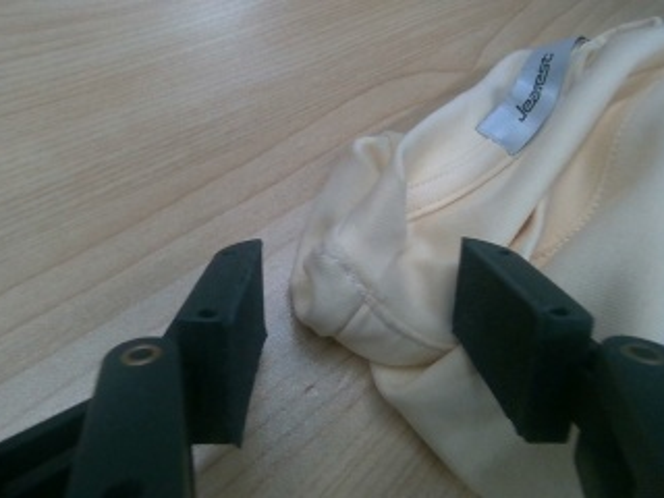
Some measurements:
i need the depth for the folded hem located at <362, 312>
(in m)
About 0.104 m
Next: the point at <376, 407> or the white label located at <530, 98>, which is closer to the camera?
The point at <376, 407>
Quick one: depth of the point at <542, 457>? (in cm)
About 8.1 cm
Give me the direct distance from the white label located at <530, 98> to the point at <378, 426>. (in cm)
About 10.7 cm
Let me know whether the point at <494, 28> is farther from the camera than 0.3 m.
No
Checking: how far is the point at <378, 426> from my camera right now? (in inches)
About 4.5 in
